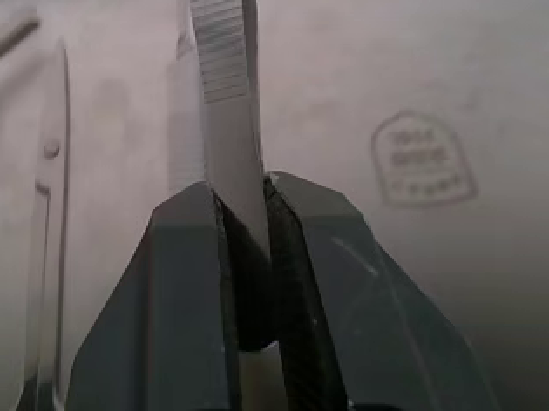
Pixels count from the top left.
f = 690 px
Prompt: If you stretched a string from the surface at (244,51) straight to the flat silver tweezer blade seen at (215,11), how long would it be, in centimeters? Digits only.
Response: 0.8

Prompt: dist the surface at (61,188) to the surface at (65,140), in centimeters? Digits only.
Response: 1.2

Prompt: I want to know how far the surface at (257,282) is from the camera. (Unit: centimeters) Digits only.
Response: 8.8

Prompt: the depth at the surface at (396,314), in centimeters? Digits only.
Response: 7.0

